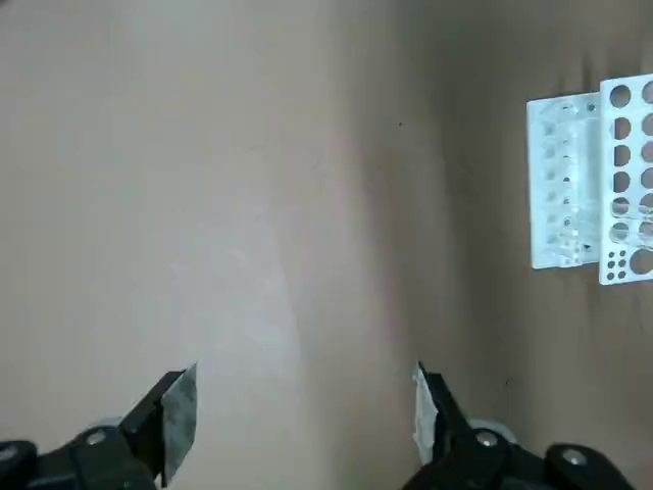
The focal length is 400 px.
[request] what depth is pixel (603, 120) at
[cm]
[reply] about 42.1 cm
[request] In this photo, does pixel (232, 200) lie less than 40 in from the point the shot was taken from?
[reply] yes
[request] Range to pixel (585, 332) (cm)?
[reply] about 56.0 cm
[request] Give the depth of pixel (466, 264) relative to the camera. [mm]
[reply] about 539 mm
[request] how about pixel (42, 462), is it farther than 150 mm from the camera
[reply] no
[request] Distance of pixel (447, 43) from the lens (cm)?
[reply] about 48.8 cm
